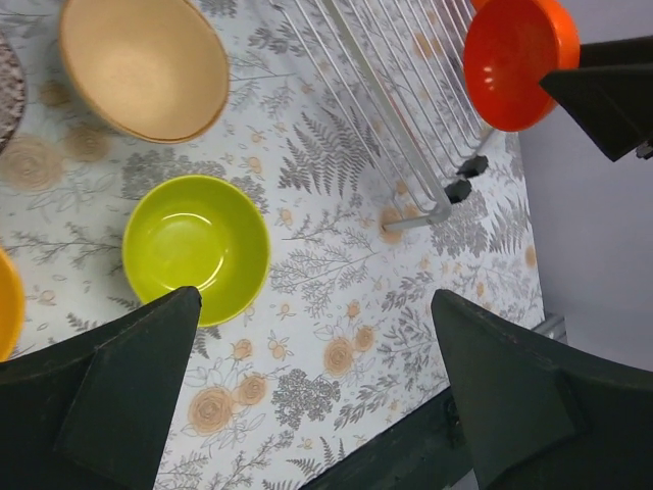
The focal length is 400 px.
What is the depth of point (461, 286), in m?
0.577
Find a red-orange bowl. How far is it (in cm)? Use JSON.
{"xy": [520, 40], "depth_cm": 32.3}
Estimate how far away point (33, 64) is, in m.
0.280
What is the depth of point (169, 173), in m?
0.334
